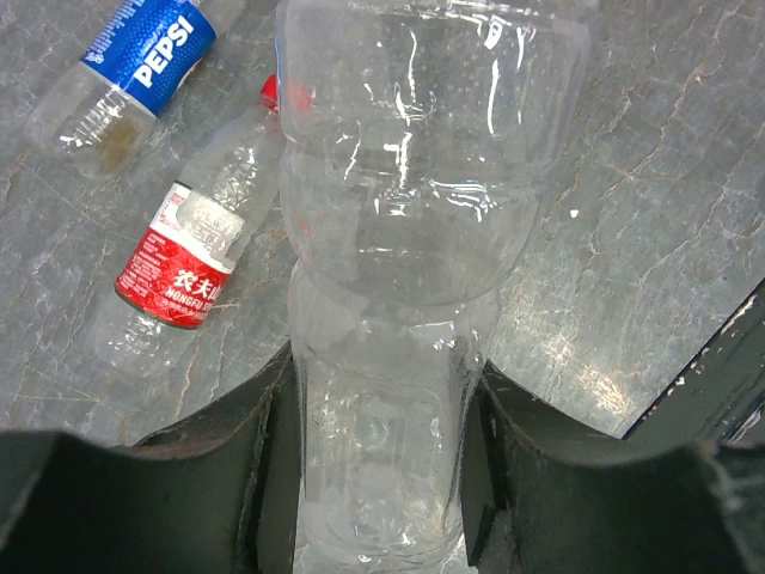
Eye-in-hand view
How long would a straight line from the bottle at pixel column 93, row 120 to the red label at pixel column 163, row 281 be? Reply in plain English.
It's about 5.1 inches.
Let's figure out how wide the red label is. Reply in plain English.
2.4 inches wide.
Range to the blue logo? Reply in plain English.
It's roughly 12.4 inches from the lens.
